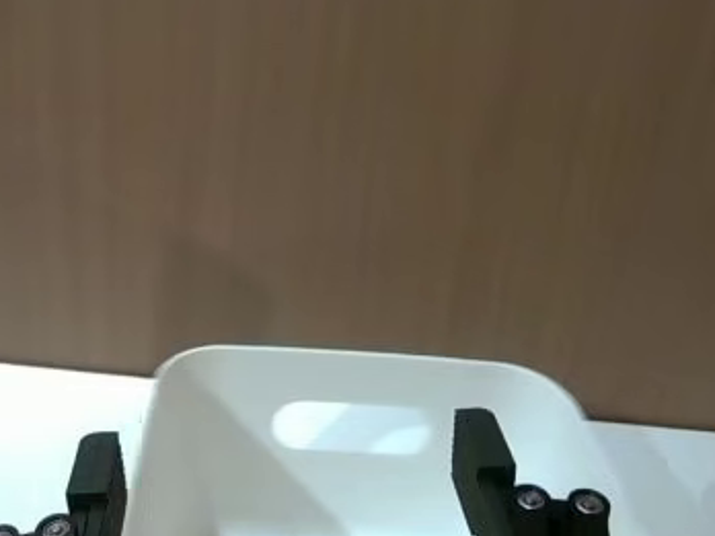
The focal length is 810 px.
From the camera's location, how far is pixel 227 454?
418mm

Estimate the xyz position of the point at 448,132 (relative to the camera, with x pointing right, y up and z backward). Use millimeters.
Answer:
(53, 80, -480)

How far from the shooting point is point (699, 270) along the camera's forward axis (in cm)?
53.0

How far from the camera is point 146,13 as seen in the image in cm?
44.0

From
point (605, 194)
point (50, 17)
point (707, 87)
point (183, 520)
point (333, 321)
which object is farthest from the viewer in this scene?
point (333, 321)

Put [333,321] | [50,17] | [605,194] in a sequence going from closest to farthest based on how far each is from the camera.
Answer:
[50,17]
[605,194]
[333,321]

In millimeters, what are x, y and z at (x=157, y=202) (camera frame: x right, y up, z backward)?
(-126, 41, -497)

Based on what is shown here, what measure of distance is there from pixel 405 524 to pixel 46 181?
0.957ft

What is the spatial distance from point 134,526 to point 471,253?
28.4 centimetres

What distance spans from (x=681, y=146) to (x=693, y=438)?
0.207m

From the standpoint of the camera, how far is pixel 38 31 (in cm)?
44.2

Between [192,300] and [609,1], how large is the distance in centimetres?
31.0

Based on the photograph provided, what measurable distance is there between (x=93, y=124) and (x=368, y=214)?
177 millimetres

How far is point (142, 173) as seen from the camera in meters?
0.487

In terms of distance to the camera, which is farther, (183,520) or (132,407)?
(132,407)

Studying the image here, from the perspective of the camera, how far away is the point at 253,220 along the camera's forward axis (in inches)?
19.87

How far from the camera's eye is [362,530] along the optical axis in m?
0.444

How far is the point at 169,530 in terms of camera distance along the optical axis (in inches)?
15.16

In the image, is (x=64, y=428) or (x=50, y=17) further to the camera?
(x=64, y=428)

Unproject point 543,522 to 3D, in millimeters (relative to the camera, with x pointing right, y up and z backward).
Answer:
(30, -42, -142)

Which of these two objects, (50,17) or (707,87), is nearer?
(50,17)

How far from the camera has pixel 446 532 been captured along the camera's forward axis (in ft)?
1.459

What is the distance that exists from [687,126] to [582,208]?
7.5 cm
